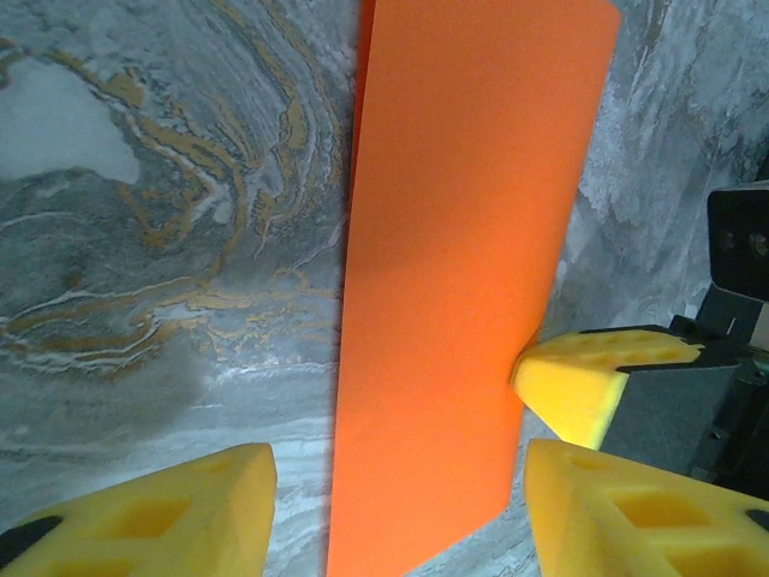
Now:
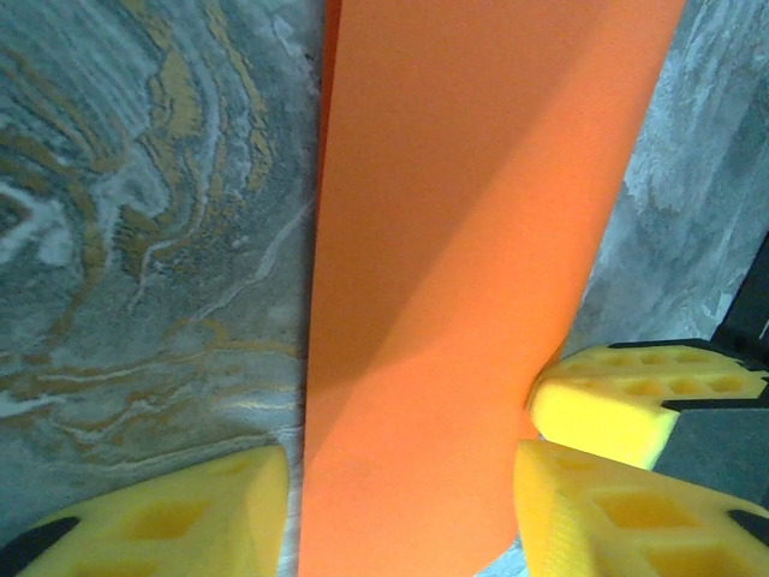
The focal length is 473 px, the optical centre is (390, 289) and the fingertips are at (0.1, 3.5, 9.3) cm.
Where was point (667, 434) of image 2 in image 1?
[620, 392]
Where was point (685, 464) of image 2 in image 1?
[636, 417]
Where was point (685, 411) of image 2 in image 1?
[633, 373]
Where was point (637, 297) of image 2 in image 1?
[606, 296]
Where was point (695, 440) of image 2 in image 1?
[642, 396]
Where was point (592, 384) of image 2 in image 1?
[563, 358]
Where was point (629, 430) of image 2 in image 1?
[590, 391]
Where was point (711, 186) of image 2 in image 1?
[664, 207]
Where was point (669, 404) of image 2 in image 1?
[622, 369]
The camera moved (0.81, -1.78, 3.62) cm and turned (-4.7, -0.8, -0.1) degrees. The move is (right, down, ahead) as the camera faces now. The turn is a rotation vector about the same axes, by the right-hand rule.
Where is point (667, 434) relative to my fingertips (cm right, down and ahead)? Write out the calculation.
Same point in image 1: (620, 392)
Lens distortion: small
Without the rotation = (620, 392) rotated by (4.7, 0.8, 0.1) degrees = (625, 353)
Disparity in y = 353 - 434 = -81 px
Pixels from centre = 353 - 289 = 64 px
Depth = (focal length * move down - pixels from centre * move ahead) / disparity = (473 * (-1.78) - 64 * 3.62) / (-81) = (-841.94 - 231.68) / (-81) = -1073.62 / (-81) = 13.3 cm
Right of the camera = (x - centre x) * depth / focal length = (667 - 390) * 13.3 / 473 = 7.8 cm
Down from the camera = (y - centre y) * depth / focal length = (434 - 289) * 13.3 / 473 = 4.1 cm
From the fingertips = (right, down, depth) - fingertips = (7.8, 4.1, 13.3) - (0.1, 3.5, 9.3) = (7.7, 0.6, 4.0) cm
Would closing now pinch that exact spot? no
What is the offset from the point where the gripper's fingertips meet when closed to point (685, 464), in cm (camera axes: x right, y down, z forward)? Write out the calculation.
Same point in image 1: (636, 417)
Lens distortion: small
Without the rotation = (636, 417) rotated by (4.7, 0.8, 0.1) degrees = (640, 377)
Disparity in y = 377 - 464 = -87 px
Pixels from centre = 377 - 289 = 88 px
Depth = (focal length * move down - pixels from centre * move ahead) / disparity = (473 * (-1.78) - 88 * 3.62) / (-87) = (-841.94 - 318.56) / (-87) = -1160.5 / (-87) = 13.3 cm
Right of the camera = (x - centre x) * depth / focal length = (685 - 390) * 13.3 / 473 = 8.3 cm
Down from the camera = (y - centre y) * depth / focal length = (464 - 289) * 13.3 / 473 = 4.9 cm
From the fingertips = (right, down, depth) - fingertips = (8.3, 4.9, 13.3) - (0.1, 3.5, 9.3) = (8.2, 1.4, 4.0) cm
Would closing now pinch that exact spot? no
